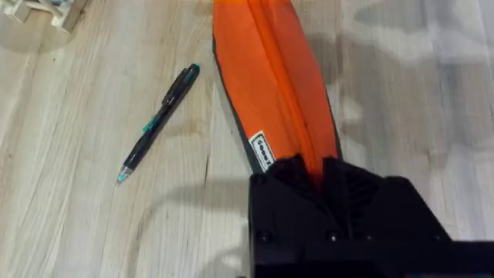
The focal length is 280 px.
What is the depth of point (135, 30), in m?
0.33
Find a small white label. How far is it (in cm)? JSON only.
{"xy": [258, 141], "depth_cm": 21.3}
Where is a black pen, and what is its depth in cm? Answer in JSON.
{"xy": [184, 81], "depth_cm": 29.8}
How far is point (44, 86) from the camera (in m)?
0.32
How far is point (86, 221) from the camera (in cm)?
27.4
